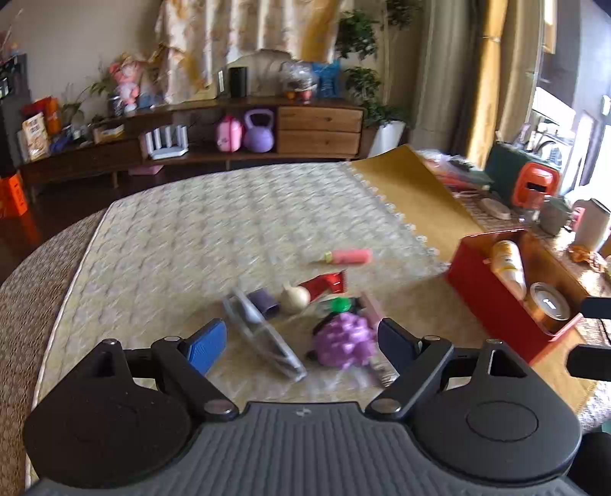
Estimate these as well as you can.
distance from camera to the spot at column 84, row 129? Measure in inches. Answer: About 55 in.
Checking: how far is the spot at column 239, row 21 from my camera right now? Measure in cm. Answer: About 126 cm.
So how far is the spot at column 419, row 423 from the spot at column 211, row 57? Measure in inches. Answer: About 75 in.
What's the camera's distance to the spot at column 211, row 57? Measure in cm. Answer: About 137 cm.
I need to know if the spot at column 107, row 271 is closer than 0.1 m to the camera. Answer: No.
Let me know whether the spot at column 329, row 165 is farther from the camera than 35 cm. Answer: Yes.
